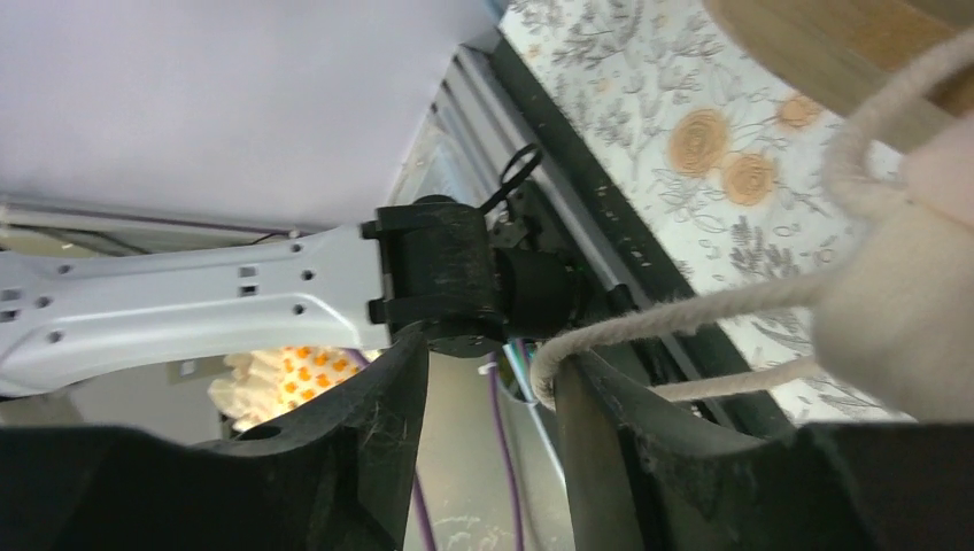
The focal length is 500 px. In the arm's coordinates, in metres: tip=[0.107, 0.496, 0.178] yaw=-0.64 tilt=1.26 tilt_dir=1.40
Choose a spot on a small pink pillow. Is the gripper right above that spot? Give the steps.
Small pink pillow: at (938, 163)
Going straight down, the gripper lands at: (769, 344)
Error right in the picture ≈ 0.107 m
Error up in the picture ≈ 0.021 m
Picture right, in the arm's axes = (cos(yaw), sin(yaw)) = (cos(-0.64), sin(-0.64)) = (0.802, -0.597)
Picture up, in the arm's axes = (-sin(yaw), cos(yaw)) = (0.597, 0.802)
Move = error right × picture right + error up × picture up = 0.107 × (0.802, -0.597) + 0.021 × (0.597, 0.802) = (0.098, -0.047) m
Target = tip + move = (0.107, 0.496) + (0.098, -0.047) = (0.205, 0.449) m
Length of the move = √(0.098² + (-0.047)²) = 0.109 m
Lined up (within 0.02 m)? 0.109 ≥ 0.02, so no
